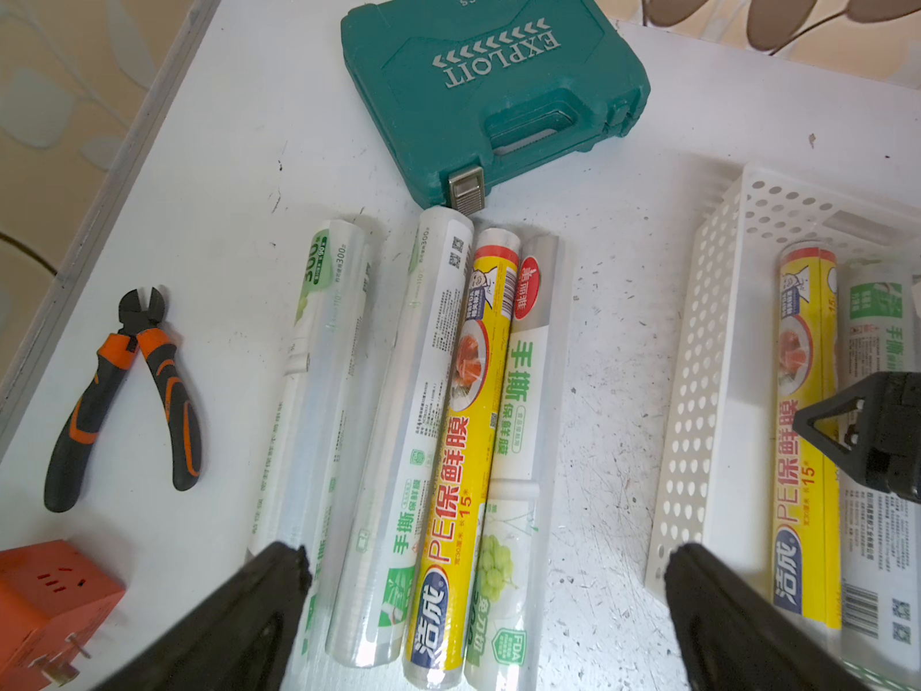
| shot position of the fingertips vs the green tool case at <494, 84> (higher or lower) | lower |
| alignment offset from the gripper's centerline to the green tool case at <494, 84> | right: 7 mm, up: 125 mm |
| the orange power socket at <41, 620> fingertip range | 296 mm |
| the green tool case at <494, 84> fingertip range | 361 mm |
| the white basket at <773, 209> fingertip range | 382 mm |
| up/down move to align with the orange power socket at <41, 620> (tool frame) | down: 141 mm |
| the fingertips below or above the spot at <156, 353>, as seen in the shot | below |
